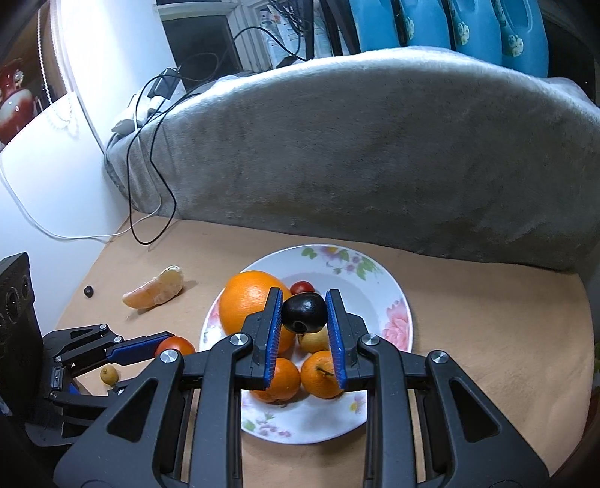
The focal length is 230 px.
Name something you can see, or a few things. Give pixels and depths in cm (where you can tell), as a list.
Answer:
- small dark fruit (303, 312): 11.4 cm
- small red fruit (302, 288)
- small yellow fruit (109, 374)
- tiny dark fruit (89, 291)
- small yellowish fruit (313, 340): 16.0 cm

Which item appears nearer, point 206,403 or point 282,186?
point 206,403

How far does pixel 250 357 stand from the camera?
0.236ft

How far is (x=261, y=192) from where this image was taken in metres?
0.25

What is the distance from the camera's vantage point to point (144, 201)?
41.9cm

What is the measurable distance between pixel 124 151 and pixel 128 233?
0.660 feet

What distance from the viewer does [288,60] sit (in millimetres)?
307

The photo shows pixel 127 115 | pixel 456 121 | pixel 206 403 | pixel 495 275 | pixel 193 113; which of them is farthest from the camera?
pixel 127 115

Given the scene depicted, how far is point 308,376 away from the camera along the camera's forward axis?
138 millimetres

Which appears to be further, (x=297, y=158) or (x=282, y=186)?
(x=282, y=186)

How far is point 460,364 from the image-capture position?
0.431 feet

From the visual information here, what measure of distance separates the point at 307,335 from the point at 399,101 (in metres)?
0.18

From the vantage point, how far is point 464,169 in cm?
13.8

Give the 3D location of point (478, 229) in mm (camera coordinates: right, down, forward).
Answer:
(162, -7, 167)

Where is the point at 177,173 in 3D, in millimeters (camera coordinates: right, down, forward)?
(-184, -94, 296)

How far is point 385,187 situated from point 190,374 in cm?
18.8

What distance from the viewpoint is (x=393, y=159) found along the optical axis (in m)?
0.16

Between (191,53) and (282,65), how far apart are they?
1.817ft
